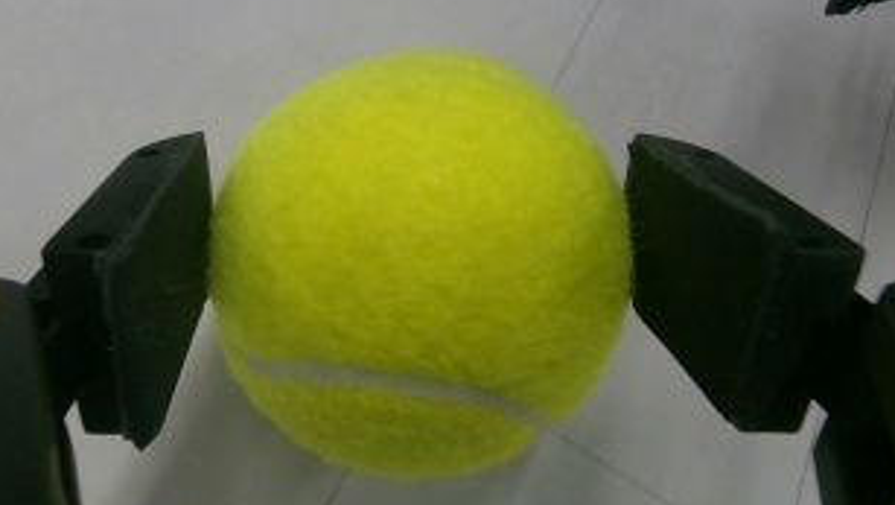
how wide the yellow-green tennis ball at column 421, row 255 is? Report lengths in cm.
5.5

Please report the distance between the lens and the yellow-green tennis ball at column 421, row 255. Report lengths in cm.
6.8

